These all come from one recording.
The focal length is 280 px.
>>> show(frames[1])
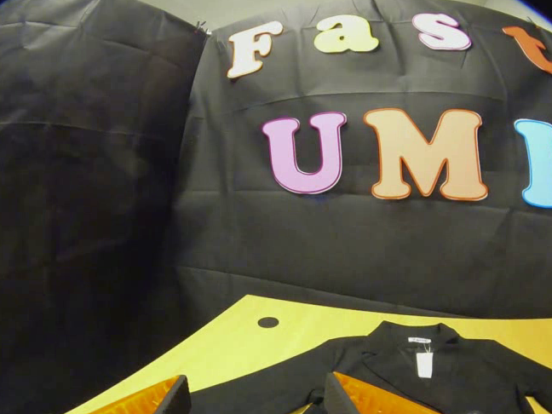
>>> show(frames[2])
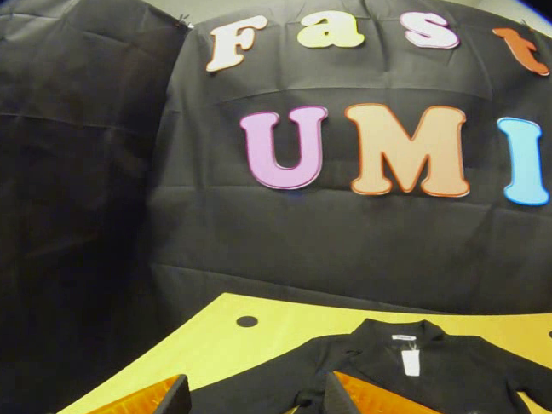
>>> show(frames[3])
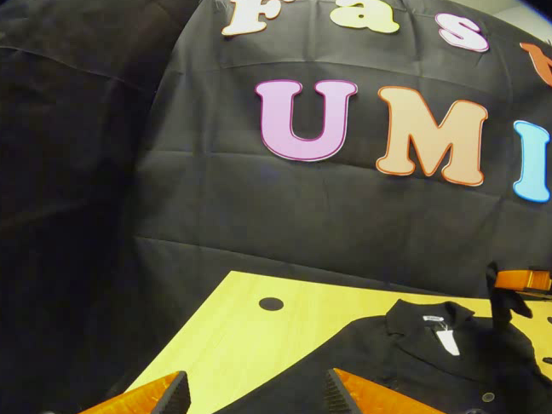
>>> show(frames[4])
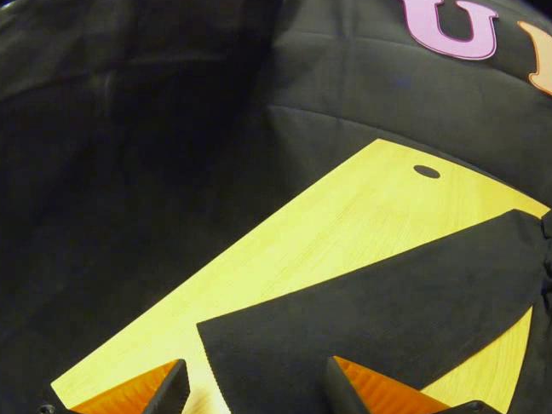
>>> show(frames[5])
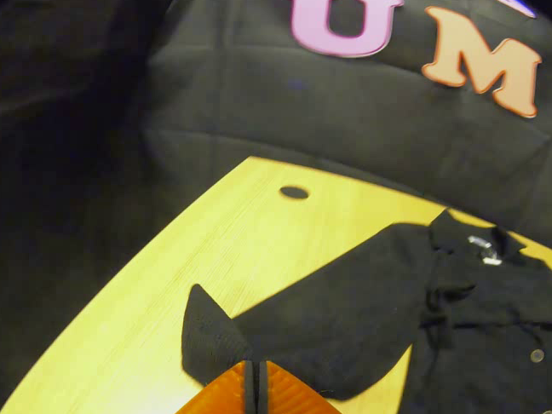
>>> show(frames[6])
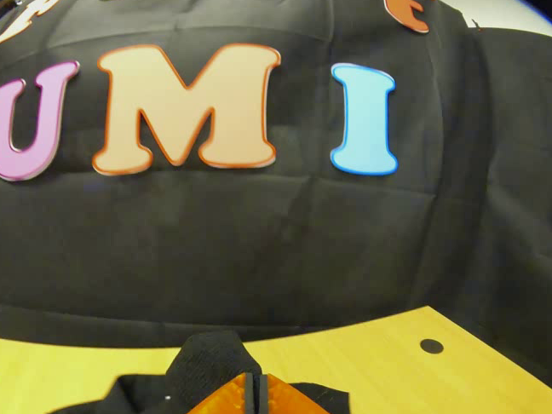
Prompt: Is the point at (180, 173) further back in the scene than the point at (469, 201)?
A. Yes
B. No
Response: B. No

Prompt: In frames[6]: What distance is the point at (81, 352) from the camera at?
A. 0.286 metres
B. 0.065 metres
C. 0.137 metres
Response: A. 0.286 metres

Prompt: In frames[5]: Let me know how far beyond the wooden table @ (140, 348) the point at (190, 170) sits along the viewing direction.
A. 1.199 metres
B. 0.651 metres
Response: B. 0.651 metres

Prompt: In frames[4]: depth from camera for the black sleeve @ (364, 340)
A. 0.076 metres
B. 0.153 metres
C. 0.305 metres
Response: B. 0.153 metres

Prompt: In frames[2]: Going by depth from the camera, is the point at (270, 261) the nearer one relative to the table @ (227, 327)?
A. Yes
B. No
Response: B. No

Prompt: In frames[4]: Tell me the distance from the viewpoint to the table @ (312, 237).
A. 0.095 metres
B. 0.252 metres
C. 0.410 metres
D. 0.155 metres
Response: B. 0.252 metres

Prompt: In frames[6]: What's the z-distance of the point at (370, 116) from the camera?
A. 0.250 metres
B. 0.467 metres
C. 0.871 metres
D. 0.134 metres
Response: B. 0.467 metres

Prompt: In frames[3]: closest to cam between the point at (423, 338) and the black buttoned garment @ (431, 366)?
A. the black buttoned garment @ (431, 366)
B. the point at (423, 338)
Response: A. the black buttoned garment @ (431, 366)

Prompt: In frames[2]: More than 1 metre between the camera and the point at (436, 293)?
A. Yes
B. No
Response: B. No

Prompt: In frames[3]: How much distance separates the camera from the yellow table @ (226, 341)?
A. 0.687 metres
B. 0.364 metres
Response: B. 0.364 metres

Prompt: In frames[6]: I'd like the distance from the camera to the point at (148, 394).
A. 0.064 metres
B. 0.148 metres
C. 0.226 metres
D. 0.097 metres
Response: C. 0.226 metres

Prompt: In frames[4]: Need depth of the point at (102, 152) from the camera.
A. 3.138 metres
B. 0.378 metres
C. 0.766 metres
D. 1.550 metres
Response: B. 0.378 metres

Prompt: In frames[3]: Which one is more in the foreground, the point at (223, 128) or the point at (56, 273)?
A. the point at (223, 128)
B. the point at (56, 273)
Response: B. the point at (56, 273)

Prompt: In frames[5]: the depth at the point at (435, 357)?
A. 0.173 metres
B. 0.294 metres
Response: A. 0.173 metres

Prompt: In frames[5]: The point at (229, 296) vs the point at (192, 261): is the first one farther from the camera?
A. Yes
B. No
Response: B. No

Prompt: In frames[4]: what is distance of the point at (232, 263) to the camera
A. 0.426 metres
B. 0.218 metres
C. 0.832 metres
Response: B. 0.218 metres

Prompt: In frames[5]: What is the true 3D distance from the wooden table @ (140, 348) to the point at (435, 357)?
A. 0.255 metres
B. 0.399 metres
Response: A. 0.255 metres

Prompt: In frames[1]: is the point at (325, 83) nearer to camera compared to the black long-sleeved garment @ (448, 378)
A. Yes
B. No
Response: B. No

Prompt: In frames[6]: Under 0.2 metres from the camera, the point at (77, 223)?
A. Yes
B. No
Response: B. No

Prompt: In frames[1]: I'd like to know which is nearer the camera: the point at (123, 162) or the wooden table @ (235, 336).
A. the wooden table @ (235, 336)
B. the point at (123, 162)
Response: A. the wooden table @ (235, 336)

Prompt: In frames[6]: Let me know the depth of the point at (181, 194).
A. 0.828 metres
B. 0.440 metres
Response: B. 0.440 metres

